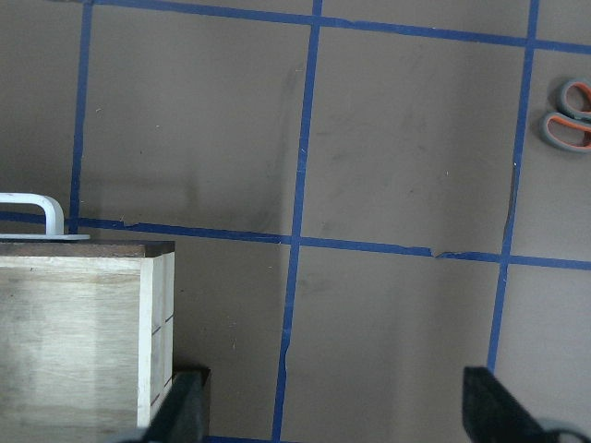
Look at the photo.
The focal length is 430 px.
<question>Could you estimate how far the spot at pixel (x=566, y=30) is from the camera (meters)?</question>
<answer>about 0.473 meters</answer>
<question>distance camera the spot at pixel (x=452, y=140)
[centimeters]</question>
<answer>about 48.0 centimeters</answer>
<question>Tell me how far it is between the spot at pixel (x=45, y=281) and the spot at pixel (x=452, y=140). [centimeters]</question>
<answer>about 42.7 centimeters</answer>
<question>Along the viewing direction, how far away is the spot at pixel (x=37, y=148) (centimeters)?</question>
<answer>about 47.0 centimeters</answer>
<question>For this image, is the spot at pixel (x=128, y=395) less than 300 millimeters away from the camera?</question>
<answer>no</answer>
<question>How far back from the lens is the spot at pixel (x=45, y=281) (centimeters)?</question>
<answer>about 35.8 centimeters</answer>
